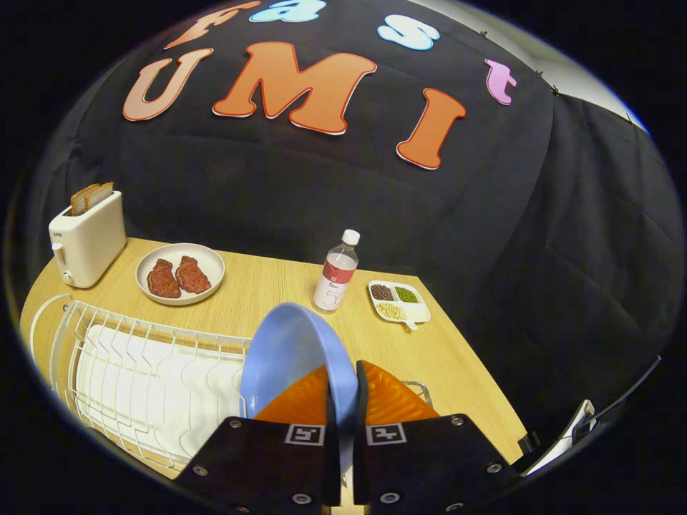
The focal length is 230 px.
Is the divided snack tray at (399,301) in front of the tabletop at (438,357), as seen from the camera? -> No.
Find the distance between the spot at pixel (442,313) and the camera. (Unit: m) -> Around 0.557 m.
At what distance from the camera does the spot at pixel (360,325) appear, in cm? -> Around 44.2 cm.
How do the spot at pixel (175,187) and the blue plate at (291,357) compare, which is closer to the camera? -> The blue plate at (291,357).
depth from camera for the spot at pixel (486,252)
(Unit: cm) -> Around 75.8 cm.
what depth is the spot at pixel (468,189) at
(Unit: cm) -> Around 64.6 cm.
